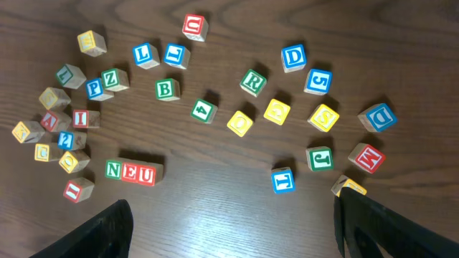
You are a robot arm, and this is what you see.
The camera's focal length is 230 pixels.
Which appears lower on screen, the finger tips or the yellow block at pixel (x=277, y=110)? The finger tips
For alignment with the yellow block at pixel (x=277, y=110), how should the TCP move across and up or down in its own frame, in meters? Right 0.072 meters and down 0.046 meters
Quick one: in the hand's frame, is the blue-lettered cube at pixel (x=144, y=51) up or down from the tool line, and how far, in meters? Up 0.028 meters
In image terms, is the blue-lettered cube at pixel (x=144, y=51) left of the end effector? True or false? True
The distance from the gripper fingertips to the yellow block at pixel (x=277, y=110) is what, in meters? Approx. 0.263 meters
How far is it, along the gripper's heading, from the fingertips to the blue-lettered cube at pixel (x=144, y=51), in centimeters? Approx. 32.1 centimeters
